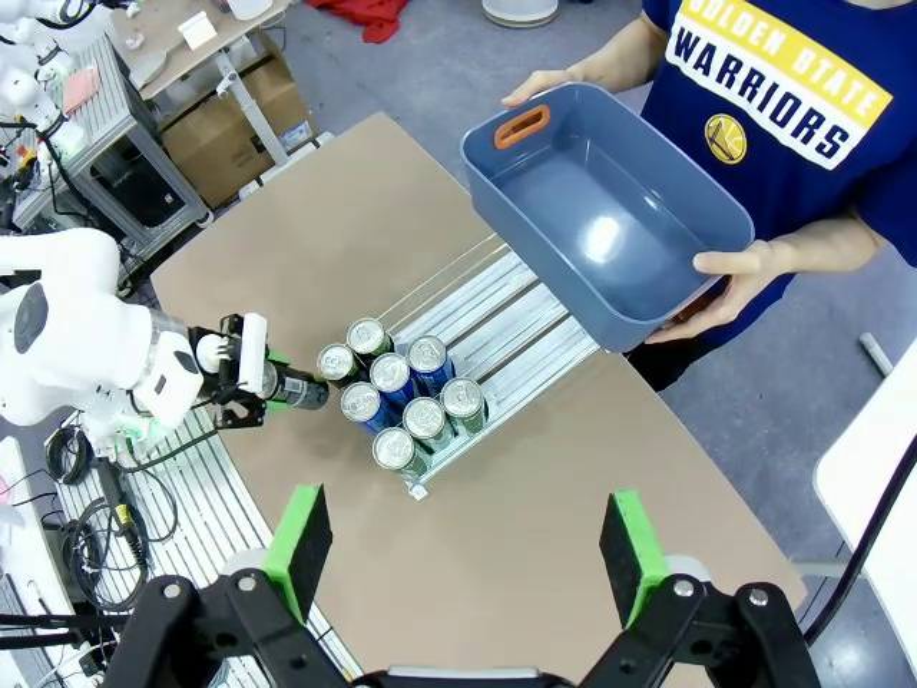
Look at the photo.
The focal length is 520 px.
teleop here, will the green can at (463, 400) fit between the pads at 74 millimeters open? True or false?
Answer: true
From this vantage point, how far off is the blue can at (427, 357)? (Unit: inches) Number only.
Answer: 25.7
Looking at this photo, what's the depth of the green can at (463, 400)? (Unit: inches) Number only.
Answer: 24.8
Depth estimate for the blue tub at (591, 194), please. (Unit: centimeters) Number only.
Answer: 59.6
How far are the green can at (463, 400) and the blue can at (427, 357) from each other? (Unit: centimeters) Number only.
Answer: 7.3
